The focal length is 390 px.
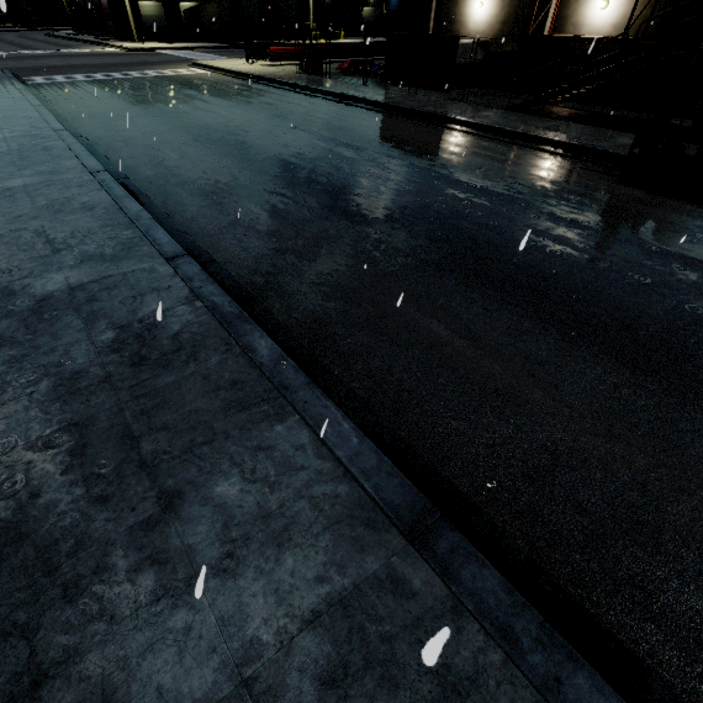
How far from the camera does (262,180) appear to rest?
9.33 metres

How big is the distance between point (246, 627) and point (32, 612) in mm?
1299

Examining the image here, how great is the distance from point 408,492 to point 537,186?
8.98m

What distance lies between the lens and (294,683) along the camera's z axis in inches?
83.1

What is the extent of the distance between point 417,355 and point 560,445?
1698 millimetres

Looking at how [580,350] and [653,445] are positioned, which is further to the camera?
[580,350]

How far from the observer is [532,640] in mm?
2297

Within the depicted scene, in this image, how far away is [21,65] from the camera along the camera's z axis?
89.6ft

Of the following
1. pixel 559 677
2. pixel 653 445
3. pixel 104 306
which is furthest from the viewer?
pixel 104 306

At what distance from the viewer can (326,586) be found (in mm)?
2484

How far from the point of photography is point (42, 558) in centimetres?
253

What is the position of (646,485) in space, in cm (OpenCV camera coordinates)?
(251, 114, 344)

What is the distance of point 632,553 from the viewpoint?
300 centimetres

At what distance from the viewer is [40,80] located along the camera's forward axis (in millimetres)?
21729

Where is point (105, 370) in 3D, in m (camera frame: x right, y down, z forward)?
(-2.49, 0.19, 3.89)

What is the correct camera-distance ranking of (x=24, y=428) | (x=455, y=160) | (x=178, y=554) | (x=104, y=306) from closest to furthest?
(x=178, y=554)
(x=24, y=428)
(x=104, y=306)
(x=455, y=160)

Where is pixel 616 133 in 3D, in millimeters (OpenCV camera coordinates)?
(8216, -6781, 12665)

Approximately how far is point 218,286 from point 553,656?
4.81 m

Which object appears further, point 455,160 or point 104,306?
point 455,160

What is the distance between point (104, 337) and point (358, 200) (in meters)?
5.93

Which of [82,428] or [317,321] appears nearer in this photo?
[82,428]

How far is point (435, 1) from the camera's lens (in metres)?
24.7

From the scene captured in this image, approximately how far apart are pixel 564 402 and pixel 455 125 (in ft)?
43.4
